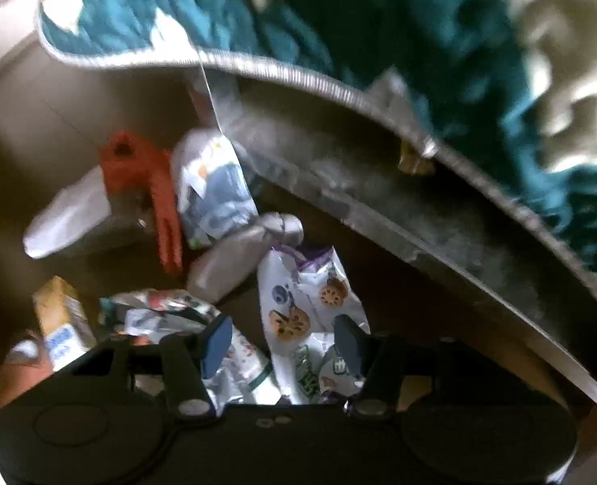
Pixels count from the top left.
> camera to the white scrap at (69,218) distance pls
Seen from the camera, the white scrap at (69,218) lies at a depth of 28.0 cm.
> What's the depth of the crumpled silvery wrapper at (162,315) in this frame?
The distance between the camera and the crumpled silvery wrapper at (162,315) comes out to 23.6 cm.
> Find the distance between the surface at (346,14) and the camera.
In this image, the depth of the surface at (346,14) is roughly 8.7 cm.
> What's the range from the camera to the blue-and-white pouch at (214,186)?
The blue-and-white pouch at (214,186) sits 26.7 cm from the camera.
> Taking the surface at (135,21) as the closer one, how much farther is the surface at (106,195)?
The depth gap between the surface at (135,21) and the farther surface at (106,195) is 17.0 cm.
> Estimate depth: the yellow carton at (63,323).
The z-distance from the camera to the yellow carton at (63,323) is 23.0 cm.
